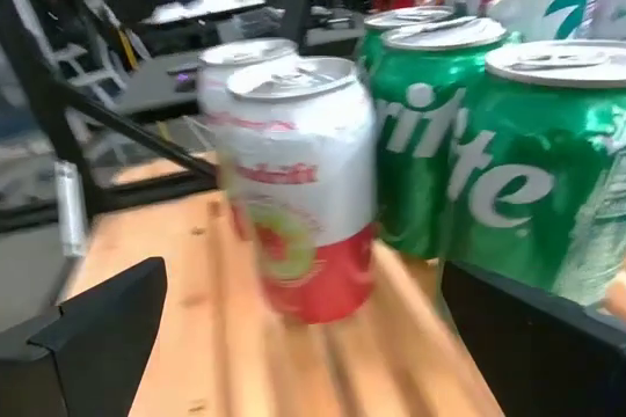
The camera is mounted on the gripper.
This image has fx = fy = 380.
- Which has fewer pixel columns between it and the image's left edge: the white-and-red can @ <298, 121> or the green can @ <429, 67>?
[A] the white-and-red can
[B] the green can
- [A]
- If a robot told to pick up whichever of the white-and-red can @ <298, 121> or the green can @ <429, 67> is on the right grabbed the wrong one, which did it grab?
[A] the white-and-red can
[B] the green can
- [A]
